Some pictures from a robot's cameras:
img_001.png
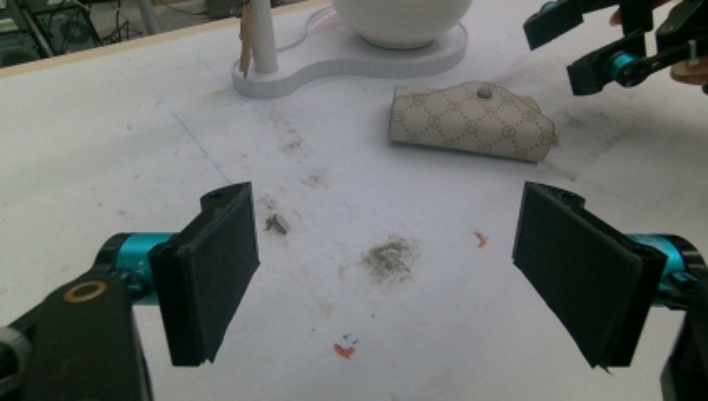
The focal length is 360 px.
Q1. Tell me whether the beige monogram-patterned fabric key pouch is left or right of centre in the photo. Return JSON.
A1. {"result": "right"}

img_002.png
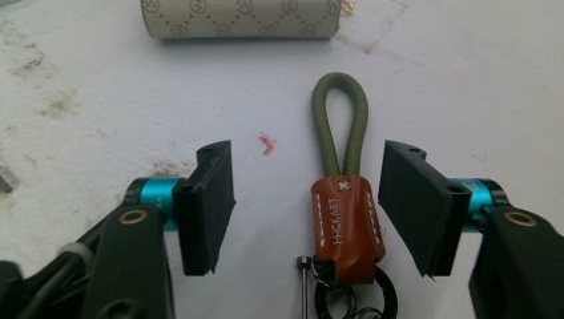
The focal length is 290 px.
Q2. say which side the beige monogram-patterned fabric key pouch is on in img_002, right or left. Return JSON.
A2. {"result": "left"}

